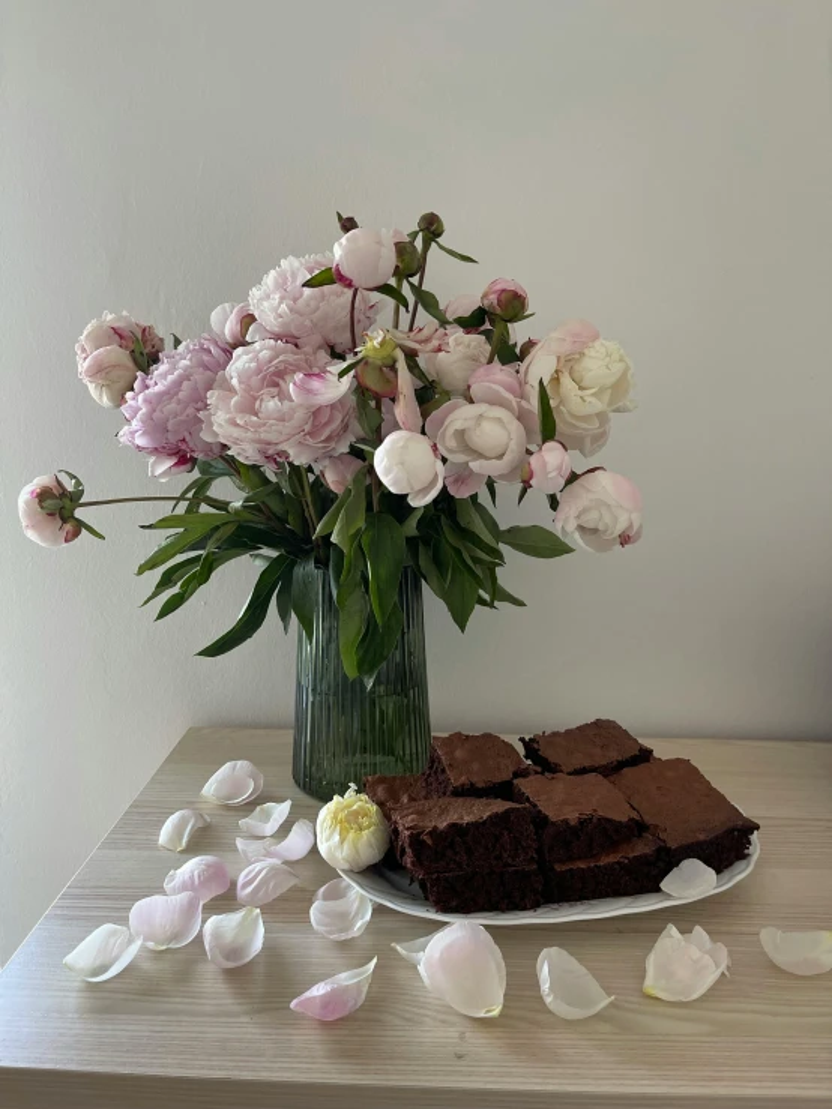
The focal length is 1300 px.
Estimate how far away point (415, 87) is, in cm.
121.4
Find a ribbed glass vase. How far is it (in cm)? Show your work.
Position in the image: (359, 710)
Edges: (326, 800), (407, 569)
Size in pixels = sqrt((407 - 326)**2 + (800 - 569)**2) = 245 px
Real size ~ 20.6 cm
Distance = focal length * real size / size in pixels = 1300 * 20.6 / 245 = 109.3 cm
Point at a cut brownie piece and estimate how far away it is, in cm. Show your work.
Position in the image: (687, 812)
Edges: (622, 770), (744, 856)
Size in pixels = sqrt((744 - 622)**2 + (856 - 770)**2) = 149 px
Real size ~ 11.2 cm
Distance = focal length * real size / size in pixels = 1300 * 11.2 / 149 = 97.7 cm
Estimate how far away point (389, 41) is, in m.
1.208
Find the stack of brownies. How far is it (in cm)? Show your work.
Position in the image: (551, 820)
Edges: (389, 823), (750, 820)
Size in pixels = sqrt((750 - 389)**2 + (823 - 820)**2) = 361 px
Real size ~ 26.5 cm
Distance = focal length * real size / size in pixels = 1300 * 26.5 / 361 = 95.4 cm
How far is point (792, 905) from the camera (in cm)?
97.0
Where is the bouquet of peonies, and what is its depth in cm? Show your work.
Position in the image: (358, 438)
Edges: (24, 488), (628, 407)
Size in pixels = sqrt((628 - 24)**2 + (488 - 407)**2) = 609 px
Real size ~ 44.5 cm
Distance = focal length * real size / size in pixels = 1300 * 44.5 / 609 = 95.0 cm
